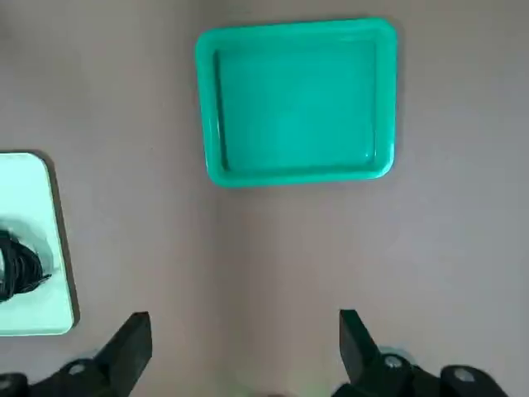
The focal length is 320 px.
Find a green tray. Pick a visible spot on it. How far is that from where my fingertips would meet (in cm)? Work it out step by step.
Where the fingertips would meet: at (247, 312), depth ≈ 15.6 cm
Green tray: at (297, 98), depth ≈ 56.9 cm
Ahead = object depth − fingertip depth = 56.9 − 15.6 = 41.3 cm
Right of the fingertips ≈ 6.6 cm
Down from the fingertips ≈ -23.4 cm
Distance = √(ahead² + right² + down²) = √(41.3² + 6.6² + (-23.4)²) = 47.9 cm
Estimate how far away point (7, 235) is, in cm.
61.9
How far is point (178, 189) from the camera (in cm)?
60.9
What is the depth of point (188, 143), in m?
0.59
